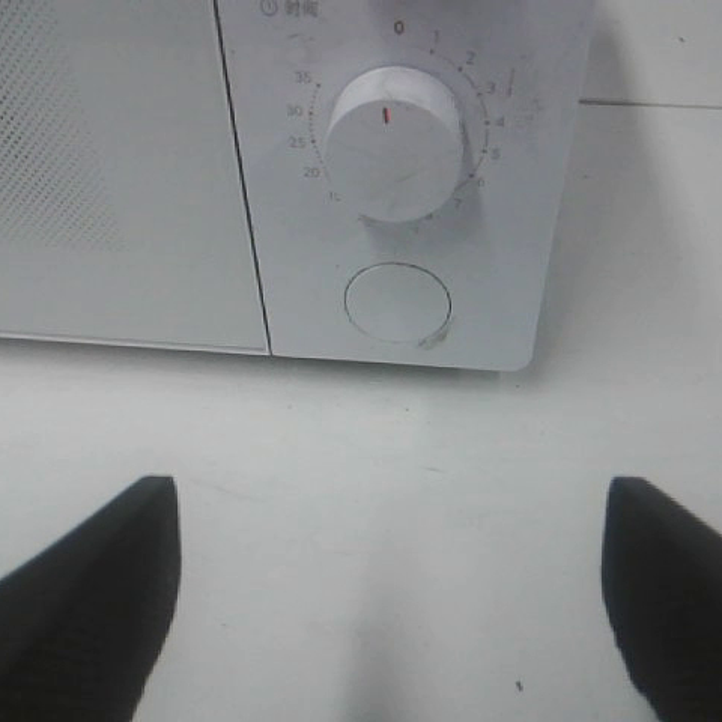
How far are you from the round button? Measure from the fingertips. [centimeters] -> 13.5
